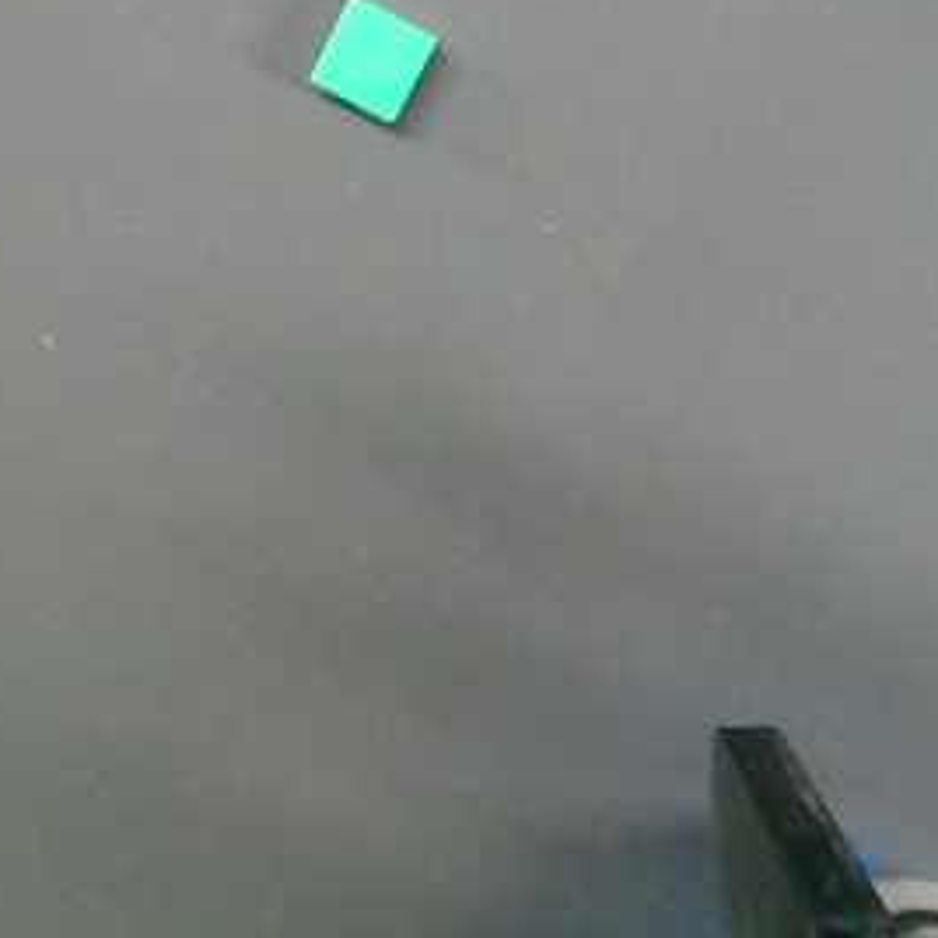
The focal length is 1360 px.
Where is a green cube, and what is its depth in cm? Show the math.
Pixel: (376, 57)
Opposite edges: (331, 39), (419, 82)
Apparent size = sqrt((419 - 331)**2 + (82 - 39)**2) = 98 px
Actual size ~ 3.6 cm
Depth = focal length * actual size / apparent size = 1360 * 3.6 / 98 = 50.0 cm
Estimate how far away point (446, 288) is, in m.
0.555
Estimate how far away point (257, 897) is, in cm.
62.4
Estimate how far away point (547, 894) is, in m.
0.619
